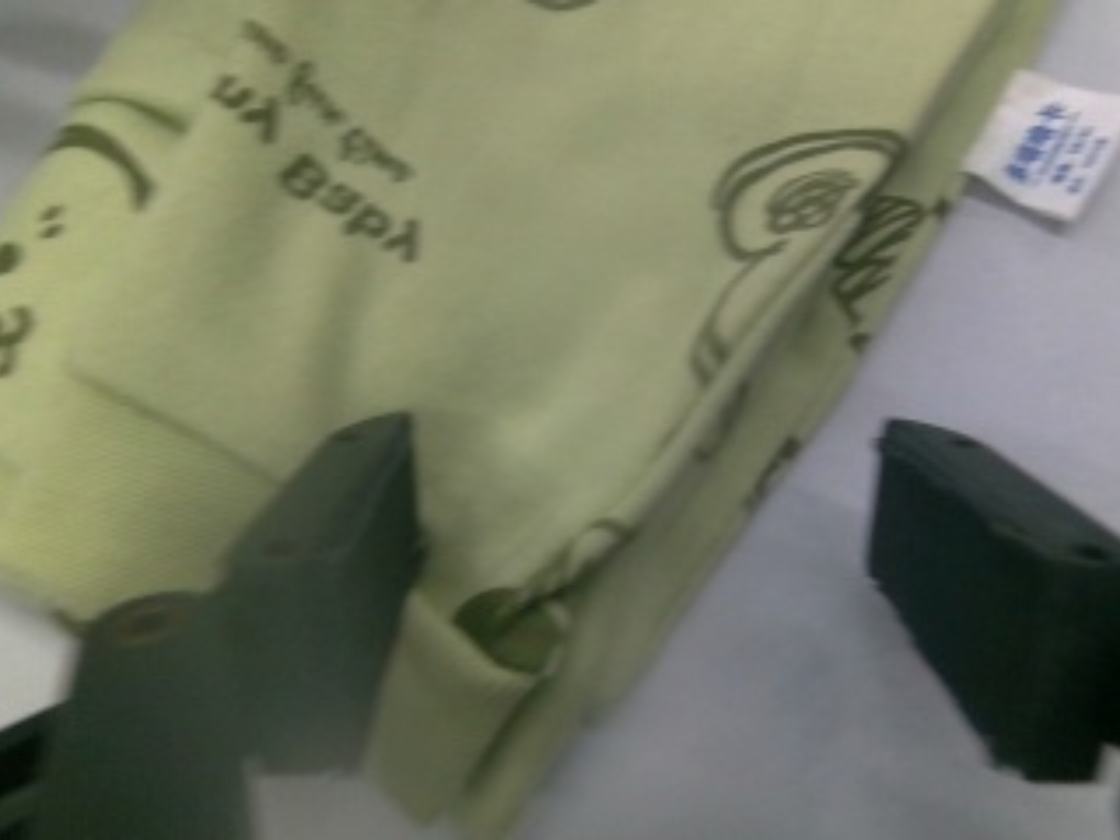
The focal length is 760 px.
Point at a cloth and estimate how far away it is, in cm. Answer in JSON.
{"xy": [449, 225], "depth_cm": 10.9}
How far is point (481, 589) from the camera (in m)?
0.092
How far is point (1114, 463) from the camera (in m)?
0.116
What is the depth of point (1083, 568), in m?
0.063
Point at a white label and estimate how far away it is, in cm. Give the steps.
Pixel: (1058, 141)
Opposite edges: (995, 111), (1108, 167)
Size in pixels = √((1108 - 995)² + (167 - 111)²) = 126 px
Physical size ≈ 2.1 cm
Distance = focal length · physical size / size in pixels = 760 · 2.1 / 126 = 12.7 cm
